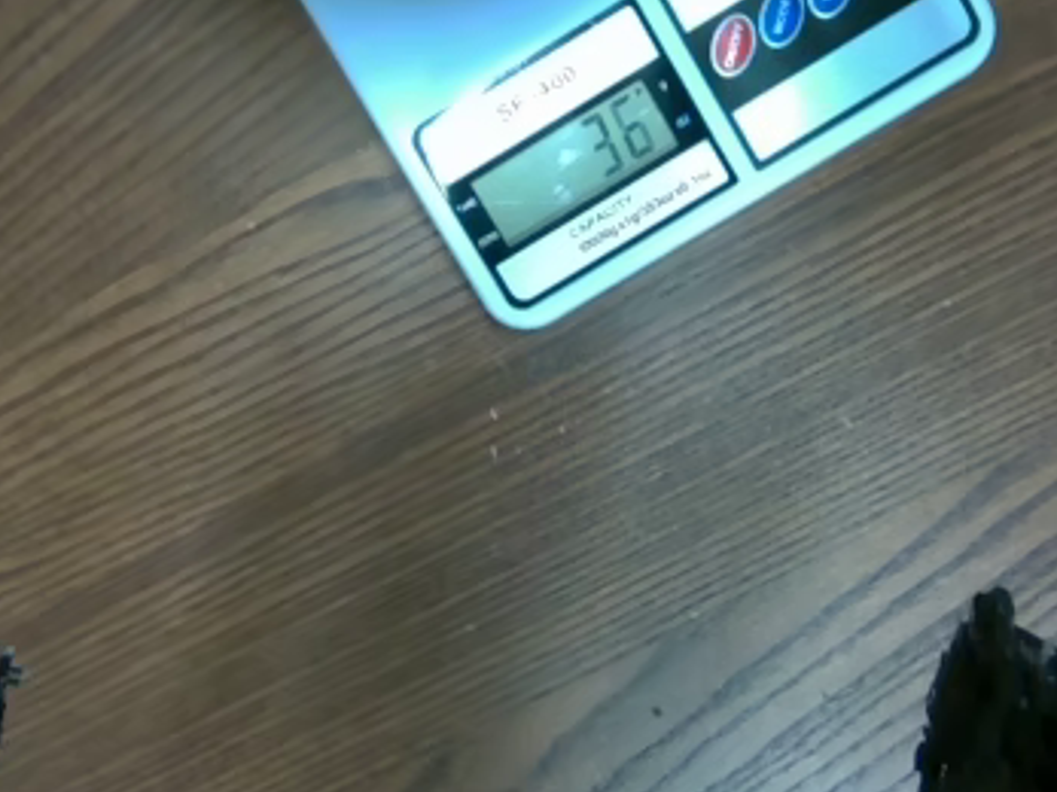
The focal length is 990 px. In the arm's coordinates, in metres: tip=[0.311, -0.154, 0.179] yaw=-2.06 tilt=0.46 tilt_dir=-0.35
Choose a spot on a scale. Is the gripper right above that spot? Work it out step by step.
Scale: at (622, 47)
Where the gripper would land: (521, 431)
Error right in the image ≈ 0.026 m
Error up in the image ≈ 0.102 m
Image right, in the arm's axes = (cos(yaw), sin(yaw)) = (cos(-2.06), sin(-2.06)) = (-0.470, -0.883)
Image up, in the arm's axes = (-sin(yaw), cos(yaw)) = (0.883, -0.470)
Move = error right * image right + error up * image up = 0.026 * (-0.470, -0.883) + 0.102 * (0.883, -0.470) = (0.078, -0.071) m
Goal = tip + move = (0.311, -0.154) + (0.078, -0.071) = (0.389, -0.225) m
Distance to move = sqrt(0.078^2 + (-0.071)^2) = 0.105 m
Lined up (within 0.02 m)? 0.105 >= 0.02, so no
